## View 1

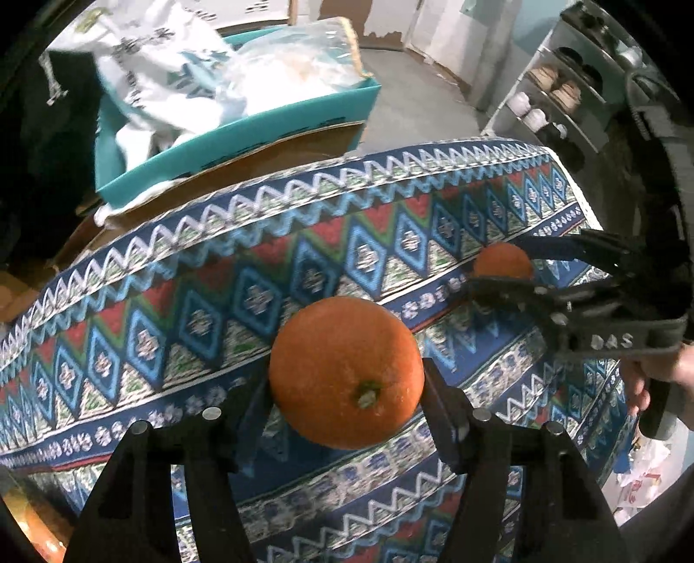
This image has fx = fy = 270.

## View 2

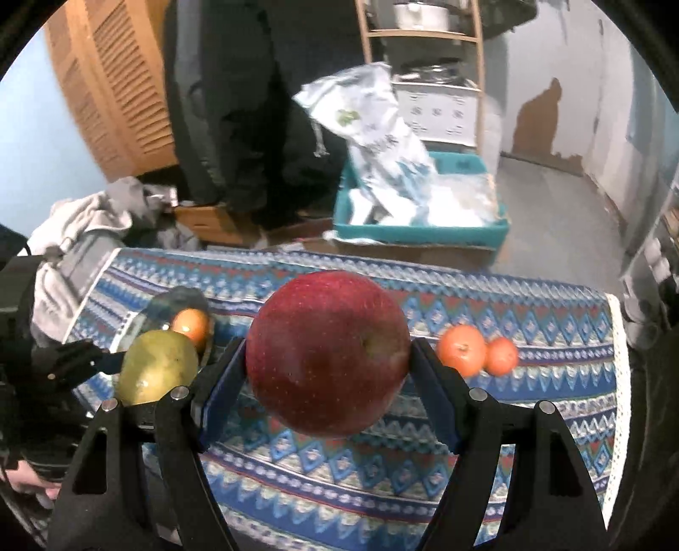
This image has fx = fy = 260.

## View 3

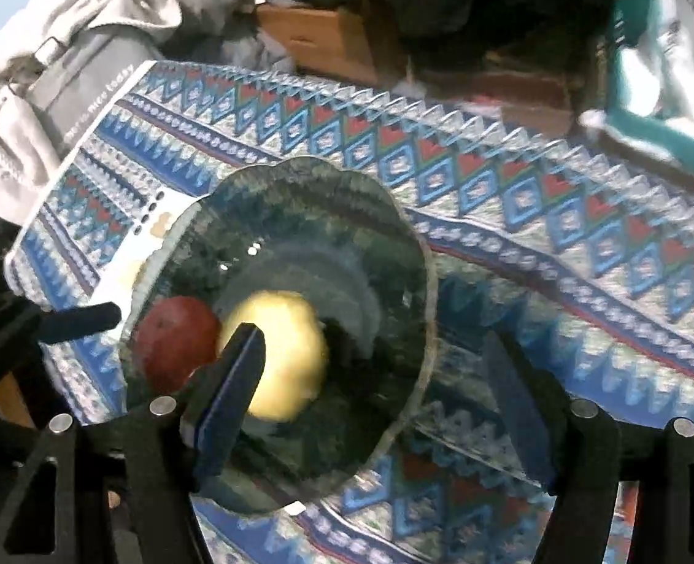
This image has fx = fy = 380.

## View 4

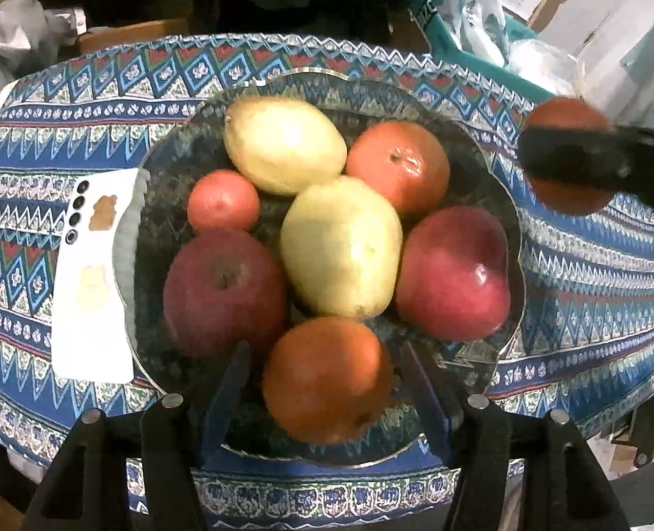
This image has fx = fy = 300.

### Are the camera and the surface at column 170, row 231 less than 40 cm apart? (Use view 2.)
No.

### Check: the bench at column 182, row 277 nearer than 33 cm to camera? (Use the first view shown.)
Yes.

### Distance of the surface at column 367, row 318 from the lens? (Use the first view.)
9.3 cm.

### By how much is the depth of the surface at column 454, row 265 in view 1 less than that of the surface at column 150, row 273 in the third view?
14.2 cm.

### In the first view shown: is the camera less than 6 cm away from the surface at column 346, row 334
No.

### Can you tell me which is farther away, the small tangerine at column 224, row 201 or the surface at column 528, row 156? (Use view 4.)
The small tangerine at column 224, row 201.

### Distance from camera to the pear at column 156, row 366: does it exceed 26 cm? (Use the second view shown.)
No.

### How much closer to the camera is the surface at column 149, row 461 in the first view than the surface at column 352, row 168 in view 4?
12.9 cm.

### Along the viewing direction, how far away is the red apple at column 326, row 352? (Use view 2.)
9.1 cm.

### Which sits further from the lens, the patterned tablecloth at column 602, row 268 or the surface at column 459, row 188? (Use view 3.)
The surface at column 459, row 188.

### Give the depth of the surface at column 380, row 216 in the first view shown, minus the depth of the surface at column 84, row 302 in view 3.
-17.7 cm.

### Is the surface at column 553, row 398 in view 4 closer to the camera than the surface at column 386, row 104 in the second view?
Yes.

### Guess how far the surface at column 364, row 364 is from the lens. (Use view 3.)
24.0 cm.

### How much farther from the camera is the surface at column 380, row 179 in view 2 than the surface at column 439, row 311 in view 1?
33.6 cm.

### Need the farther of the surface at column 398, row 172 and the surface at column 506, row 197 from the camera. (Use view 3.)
The surface at column 398, row 172.

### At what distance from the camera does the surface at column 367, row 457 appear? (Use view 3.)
20.9 cm.

